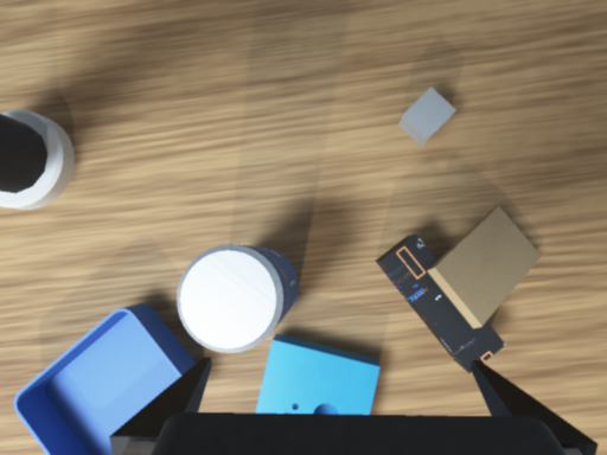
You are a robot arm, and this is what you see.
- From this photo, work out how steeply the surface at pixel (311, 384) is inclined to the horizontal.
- 0 degrees
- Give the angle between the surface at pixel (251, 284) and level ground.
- 0 degrees
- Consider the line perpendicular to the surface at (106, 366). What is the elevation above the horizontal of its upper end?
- 90 degrees
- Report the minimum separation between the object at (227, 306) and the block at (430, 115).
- 15.4 cm
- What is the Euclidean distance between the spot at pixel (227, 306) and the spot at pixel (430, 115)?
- 22.5 cm
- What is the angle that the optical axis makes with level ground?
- 85 degrees
